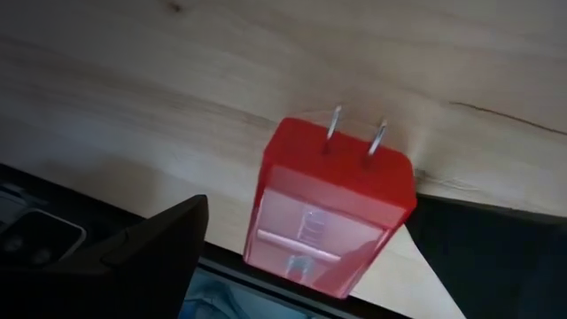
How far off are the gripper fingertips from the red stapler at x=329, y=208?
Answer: roughly 2.5 cm
